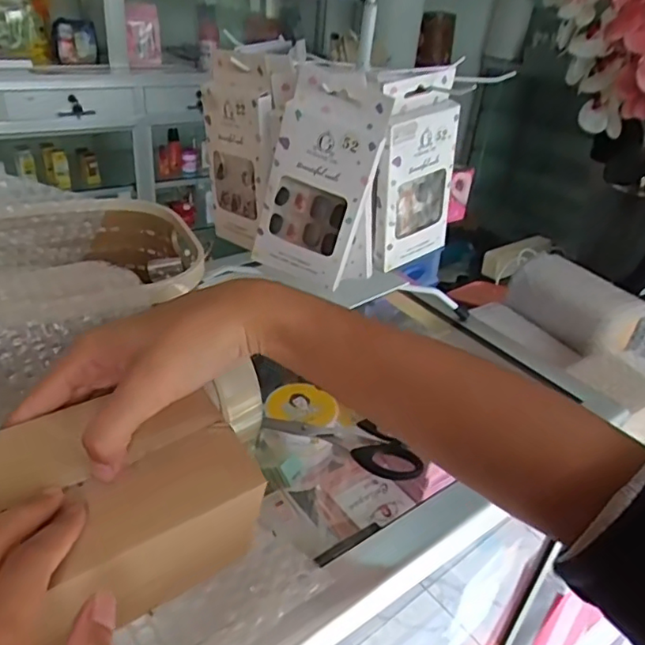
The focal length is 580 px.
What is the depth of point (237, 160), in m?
0.441
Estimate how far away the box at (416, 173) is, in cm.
44.7
